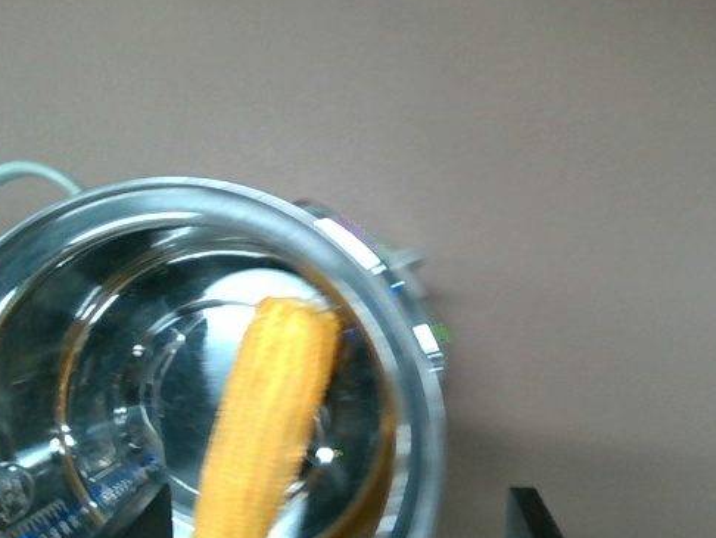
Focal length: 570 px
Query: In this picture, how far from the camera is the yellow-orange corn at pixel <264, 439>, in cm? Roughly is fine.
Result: Roughly 27 centimetres from the viewpoint.
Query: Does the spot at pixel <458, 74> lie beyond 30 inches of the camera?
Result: No.
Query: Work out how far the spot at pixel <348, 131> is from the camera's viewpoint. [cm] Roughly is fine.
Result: Roughly 39 centimetres from the viewpoint.
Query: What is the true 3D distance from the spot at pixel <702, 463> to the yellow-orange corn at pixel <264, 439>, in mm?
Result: About 293 millimetres, straight-line.
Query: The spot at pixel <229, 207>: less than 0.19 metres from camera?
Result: No.
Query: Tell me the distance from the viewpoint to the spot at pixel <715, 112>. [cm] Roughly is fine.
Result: Somewhere near 38 centimetres.
